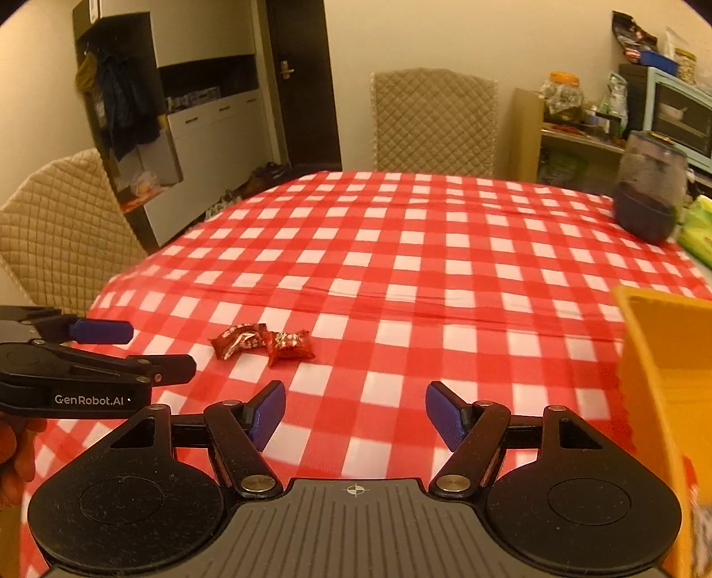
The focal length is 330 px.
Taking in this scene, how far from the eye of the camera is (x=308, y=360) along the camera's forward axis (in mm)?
261

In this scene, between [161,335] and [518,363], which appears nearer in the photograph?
[518,363]

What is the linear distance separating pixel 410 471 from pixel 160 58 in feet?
8.055

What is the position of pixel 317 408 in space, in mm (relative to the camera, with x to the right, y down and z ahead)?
(-26, 72, 227)

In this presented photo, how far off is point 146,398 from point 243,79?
311.0 centimetres

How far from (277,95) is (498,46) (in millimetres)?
2396

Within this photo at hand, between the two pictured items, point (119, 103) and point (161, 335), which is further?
point (119, 103)

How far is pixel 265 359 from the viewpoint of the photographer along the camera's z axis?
267 millimetres

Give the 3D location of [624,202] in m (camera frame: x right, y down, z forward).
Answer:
(0.417, -0.161, 0.369)

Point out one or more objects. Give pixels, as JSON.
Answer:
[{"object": "orange plastic bin", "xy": [658, 400]}]

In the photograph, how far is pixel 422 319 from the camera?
0.285m

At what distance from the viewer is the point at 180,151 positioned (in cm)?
185.5

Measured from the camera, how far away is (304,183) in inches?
22.92

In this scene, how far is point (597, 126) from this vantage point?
74.2cm

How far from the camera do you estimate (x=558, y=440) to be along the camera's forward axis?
65 millimetres

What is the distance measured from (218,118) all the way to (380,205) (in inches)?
92.59

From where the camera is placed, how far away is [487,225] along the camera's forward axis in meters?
0.404

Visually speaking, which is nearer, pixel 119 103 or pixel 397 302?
pixel 397 302
